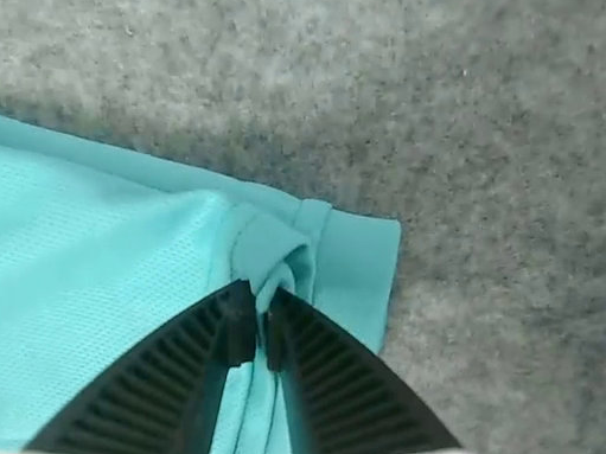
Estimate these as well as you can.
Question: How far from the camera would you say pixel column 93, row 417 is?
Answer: Pixel column 93, row 417 sits about 3.4 inches away.

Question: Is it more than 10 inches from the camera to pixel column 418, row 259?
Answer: no

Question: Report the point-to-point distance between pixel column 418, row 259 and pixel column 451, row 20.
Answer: That's roughly 2.6 inches.

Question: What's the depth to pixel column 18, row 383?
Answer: That's 5.8 inches.

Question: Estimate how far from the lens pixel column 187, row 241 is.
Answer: 5.5 inches.

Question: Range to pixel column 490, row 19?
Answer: Pixel column 490, row 19 sits about 5.7 inches away.

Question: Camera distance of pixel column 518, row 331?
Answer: About 6.3 inches.

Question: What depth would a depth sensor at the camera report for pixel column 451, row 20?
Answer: Close to 5.7 inches.

